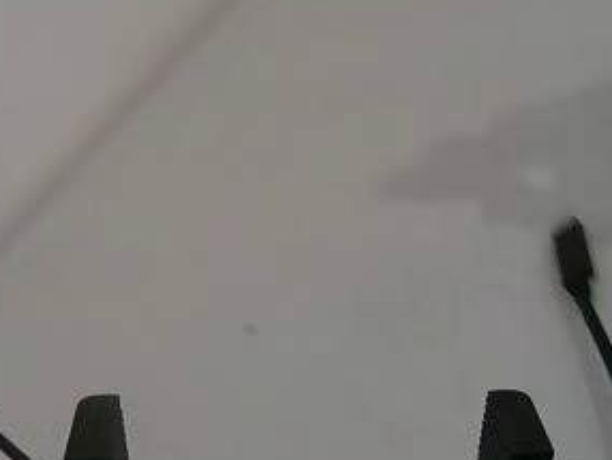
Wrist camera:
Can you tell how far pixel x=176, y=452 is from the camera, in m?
0.289 m
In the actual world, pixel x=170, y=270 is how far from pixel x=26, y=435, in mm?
95 mm
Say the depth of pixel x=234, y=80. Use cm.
49.7 cm
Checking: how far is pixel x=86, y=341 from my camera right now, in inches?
13.9 in
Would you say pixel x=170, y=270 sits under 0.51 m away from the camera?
yes
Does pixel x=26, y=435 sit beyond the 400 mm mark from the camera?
no
